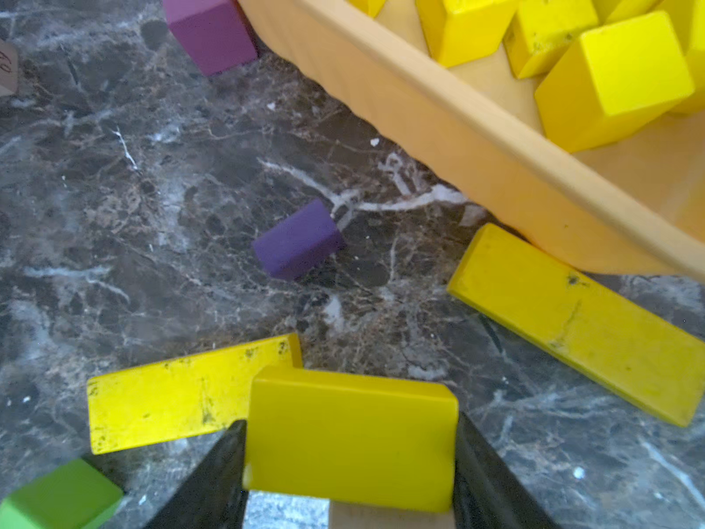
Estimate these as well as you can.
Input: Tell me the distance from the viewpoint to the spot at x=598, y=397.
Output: It's roughly 123 mm from the lens.
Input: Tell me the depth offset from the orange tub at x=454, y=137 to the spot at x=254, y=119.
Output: 54 mm more distance.
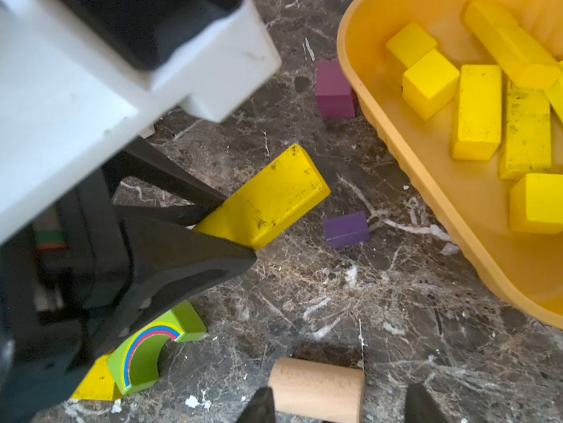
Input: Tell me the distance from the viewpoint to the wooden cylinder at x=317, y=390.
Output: It's roughly 193 mm from the lens.
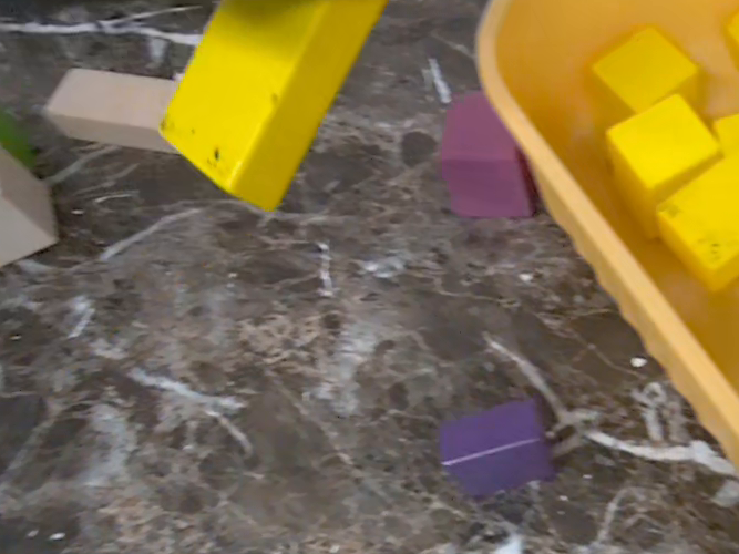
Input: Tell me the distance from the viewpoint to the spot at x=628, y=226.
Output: It's roughly 272 mm from the lens.
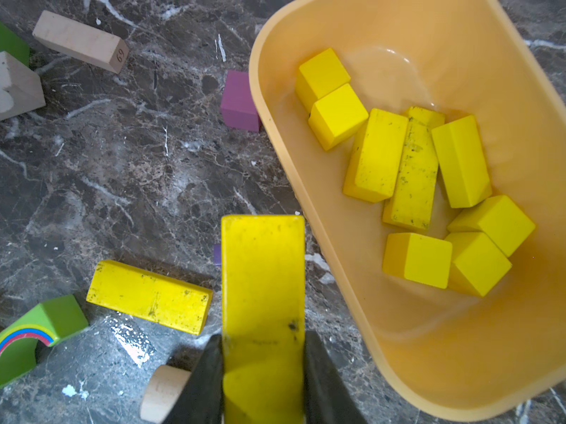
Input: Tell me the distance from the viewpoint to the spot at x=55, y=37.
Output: It's roughly 187 mm from the lens.
